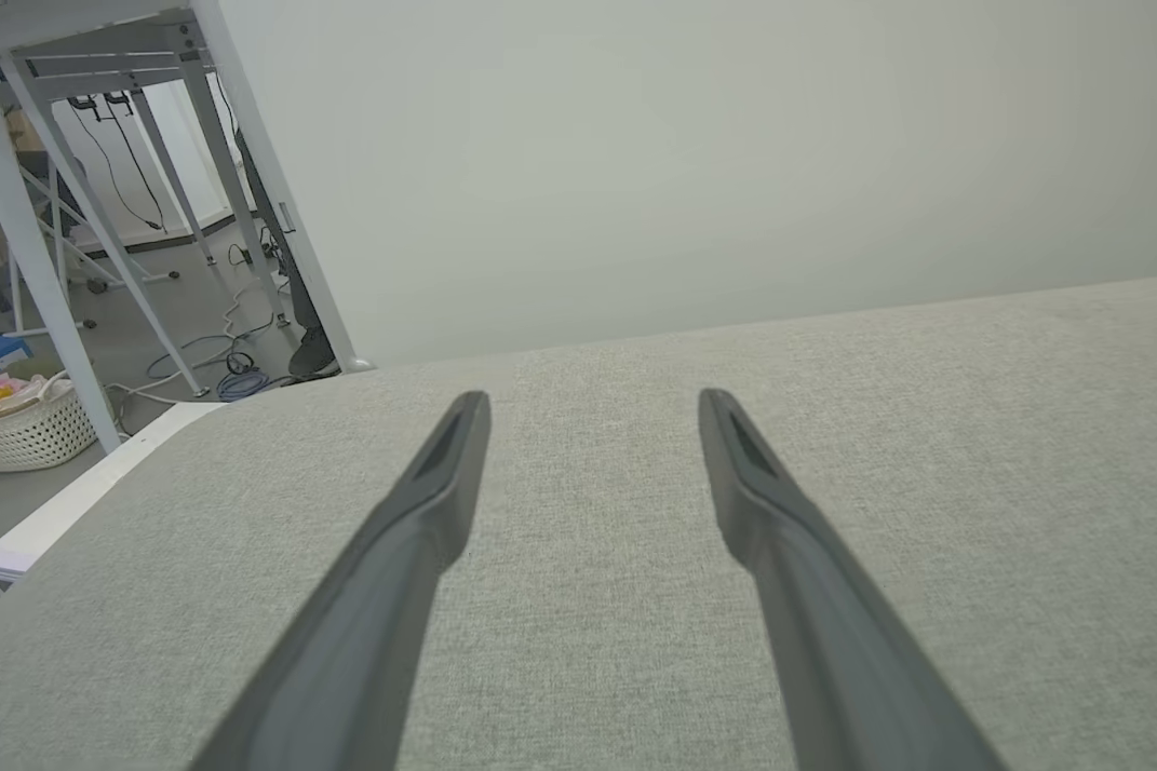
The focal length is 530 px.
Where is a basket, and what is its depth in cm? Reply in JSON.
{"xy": [27, 438], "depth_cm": 103.4}
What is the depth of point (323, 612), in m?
0.060
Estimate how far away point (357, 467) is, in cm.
31.6
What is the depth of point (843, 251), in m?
0.610
